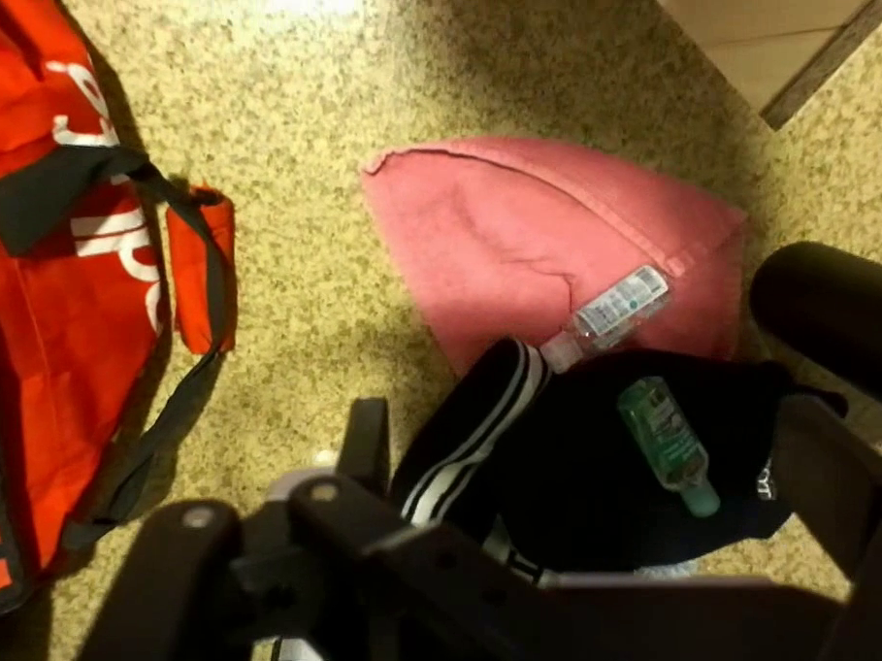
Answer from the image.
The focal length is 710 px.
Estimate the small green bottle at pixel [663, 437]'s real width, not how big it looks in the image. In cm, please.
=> 3.9
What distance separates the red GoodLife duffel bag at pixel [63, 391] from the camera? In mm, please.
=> 403
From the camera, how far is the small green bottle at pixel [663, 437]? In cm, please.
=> 49.7
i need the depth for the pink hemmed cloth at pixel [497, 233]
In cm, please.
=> 48.6
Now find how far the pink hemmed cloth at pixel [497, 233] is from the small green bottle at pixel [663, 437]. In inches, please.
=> 7.2
